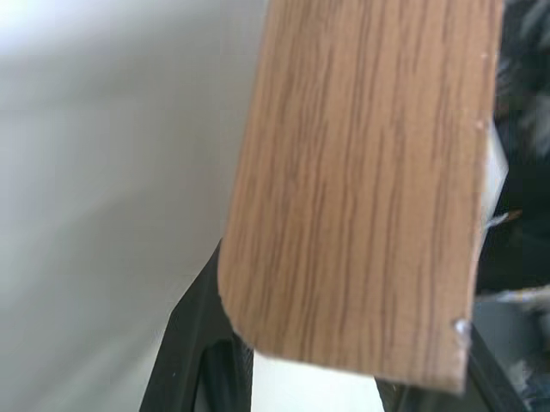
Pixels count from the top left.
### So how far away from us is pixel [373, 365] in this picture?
5.4 cm

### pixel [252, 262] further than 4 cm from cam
yes

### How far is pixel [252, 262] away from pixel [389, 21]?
4.7 cm

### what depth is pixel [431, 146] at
5.5 cm

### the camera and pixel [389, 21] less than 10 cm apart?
yes

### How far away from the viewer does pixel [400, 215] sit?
5.4 cm

